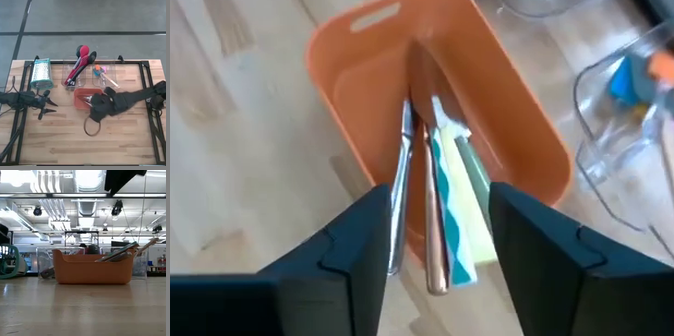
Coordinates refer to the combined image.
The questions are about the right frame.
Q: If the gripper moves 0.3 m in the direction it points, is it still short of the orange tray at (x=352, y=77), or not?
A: no
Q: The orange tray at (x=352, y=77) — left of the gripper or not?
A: yes
